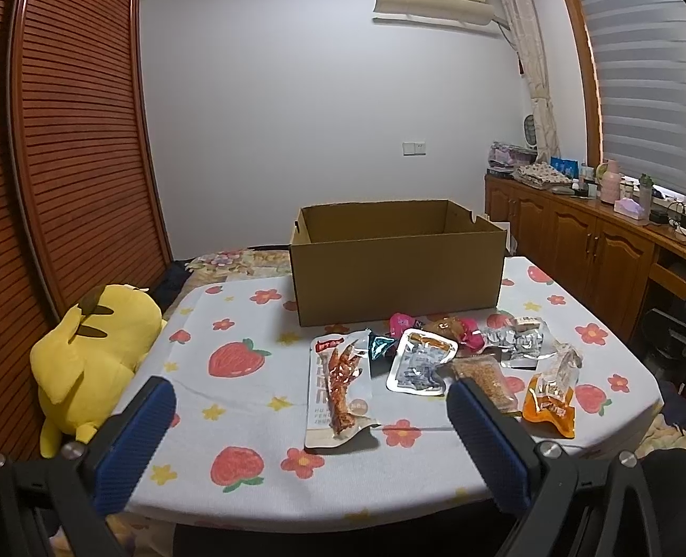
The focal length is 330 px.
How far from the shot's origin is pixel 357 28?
1.636 m

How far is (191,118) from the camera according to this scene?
5.773 feet

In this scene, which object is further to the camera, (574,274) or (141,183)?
(574,274)

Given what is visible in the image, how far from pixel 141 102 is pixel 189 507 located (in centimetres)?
137.1

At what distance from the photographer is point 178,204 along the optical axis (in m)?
1.983

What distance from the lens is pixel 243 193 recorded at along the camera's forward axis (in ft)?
6.609

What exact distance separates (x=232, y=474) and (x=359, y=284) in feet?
0.906

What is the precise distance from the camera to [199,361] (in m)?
0.362

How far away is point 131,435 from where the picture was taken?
0.067 metres

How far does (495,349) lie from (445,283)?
0.390 ft

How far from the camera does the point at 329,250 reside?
0.402 metres

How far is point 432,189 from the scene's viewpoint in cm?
213.9

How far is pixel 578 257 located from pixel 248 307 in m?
1.530

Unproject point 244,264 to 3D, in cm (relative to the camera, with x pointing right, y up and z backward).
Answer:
(-41.0, 6.1, -131.2)

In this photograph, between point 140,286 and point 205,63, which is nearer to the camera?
point 140,286

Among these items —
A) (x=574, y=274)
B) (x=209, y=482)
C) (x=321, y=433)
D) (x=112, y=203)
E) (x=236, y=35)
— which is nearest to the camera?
(x=209, y=482)

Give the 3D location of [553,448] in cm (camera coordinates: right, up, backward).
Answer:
(5.9, -4.5, -6.5)

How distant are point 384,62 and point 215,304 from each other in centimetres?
196.5

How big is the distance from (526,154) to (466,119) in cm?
47.5

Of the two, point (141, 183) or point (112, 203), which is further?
point (141, 183)

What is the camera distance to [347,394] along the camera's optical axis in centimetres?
29.0

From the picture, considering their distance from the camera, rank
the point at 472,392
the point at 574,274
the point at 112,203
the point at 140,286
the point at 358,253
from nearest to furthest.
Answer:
the point at 472,392, the point at 358,253, the point at 112,203, the point at 140,286, the point at 574,274

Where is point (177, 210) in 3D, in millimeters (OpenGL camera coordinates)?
(-1131, 481, -1999)
